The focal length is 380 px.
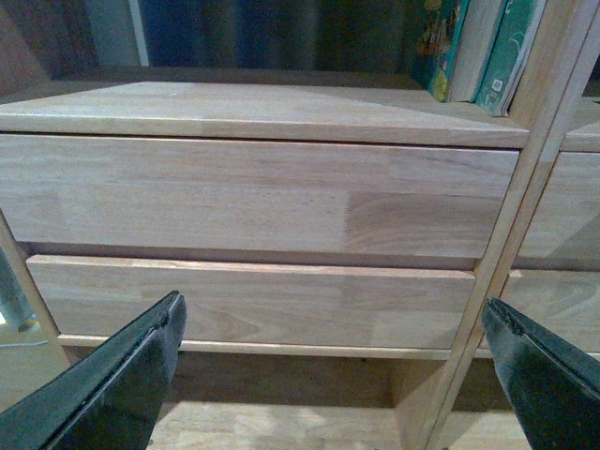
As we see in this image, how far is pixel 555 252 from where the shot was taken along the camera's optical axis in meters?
0.439

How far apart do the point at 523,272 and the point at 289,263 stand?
29.2 centimetres

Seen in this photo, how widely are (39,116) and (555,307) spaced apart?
2.116 feet

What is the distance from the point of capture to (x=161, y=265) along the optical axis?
0.472m

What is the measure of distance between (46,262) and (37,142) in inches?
6.67

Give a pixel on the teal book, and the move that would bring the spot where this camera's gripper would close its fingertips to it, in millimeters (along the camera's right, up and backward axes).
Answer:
(469, 48), offset (179, 223, -309)

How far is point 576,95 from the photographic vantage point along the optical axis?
33.5 centimetres

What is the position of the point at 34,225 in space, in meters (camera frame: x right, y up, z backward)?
(-0.318, 0.006, -0.444)

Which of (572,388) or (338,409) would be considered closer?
(572,388)

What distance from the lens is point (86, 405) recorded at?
0.062 meters

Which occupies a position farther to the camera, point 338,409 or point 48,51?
point 338,409

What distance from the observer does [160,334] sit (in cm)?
8.4

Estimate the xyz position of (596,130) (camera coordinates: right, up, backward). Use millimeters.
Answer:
(293, 98, -366)

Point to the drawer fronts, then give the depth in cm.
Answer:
(252, 197), 40.9 cm

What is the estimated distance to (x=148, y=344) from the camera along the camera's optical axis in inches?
3.12

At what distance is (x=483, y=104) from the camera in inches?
16.62

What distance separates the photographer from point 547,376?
7.9 centimetres

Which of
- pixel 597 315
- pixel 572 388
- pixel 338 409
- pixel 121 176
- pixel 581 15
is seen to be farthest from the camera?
pixel 338 409

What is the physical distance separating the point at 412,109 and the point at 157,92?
30.9 centimetres
